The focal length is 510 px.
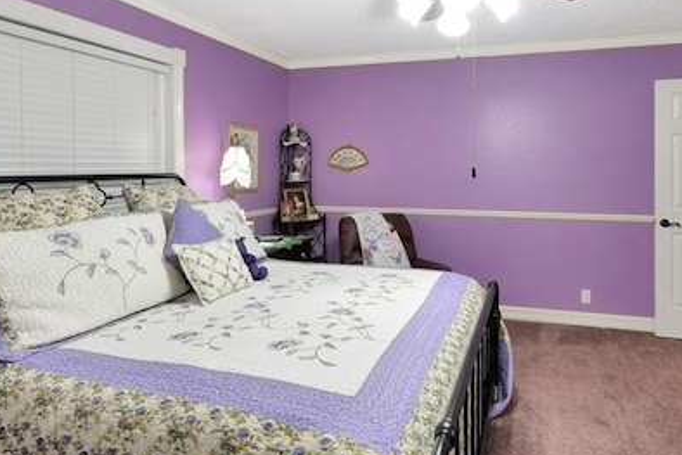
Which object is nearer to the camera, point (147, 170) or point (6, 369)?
point (6, 369)

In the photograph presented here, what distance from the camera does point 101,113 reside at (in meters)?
2.96

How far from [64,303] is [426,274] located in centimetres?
158

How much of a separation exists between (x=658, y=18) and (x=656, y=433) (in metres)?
2.65

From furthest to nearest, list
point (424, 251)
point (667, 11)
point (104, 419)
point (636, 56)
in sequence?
point (424, 251), point (636, 56), point (667, 11), point (104, 419)

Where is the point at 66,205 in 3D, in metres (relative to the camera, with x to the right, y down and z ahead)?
(-1.11, -0.10, 2.15)

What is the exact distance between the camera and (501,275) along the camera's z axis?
432cm

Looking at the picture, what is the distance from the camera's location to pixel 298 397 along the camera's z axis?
1.24 metres

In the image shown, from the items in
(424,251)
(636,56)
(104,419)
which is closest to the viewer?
(104,419)

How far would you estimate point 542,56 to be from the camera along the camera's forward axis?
13.2ft

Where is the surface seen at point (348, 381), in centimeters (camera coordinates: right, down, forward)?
(2, 39, 132)

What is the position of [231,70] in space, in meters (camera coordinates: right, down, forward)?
(-0.84, -1.22, 3.96)

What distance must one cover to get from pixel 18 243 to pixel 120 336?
0.43m

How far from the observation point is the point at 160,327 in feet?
5.78

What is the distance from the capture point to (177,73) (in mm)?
3370

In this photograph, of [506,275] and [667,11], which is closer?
[667,11]

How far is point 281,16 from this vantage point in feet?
11.1

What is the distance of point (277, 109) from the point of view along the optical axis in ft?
15.4

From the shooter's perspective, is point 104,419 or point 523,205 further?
point 523,205

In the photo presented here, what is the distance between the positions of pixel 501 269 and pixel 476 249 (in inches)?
10.2

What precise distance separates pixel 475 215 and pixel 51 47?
3.25 meters

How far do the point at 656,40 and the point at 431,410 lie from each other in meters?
3.73

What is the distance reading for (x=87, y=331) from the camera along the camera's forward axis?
1.72 metres
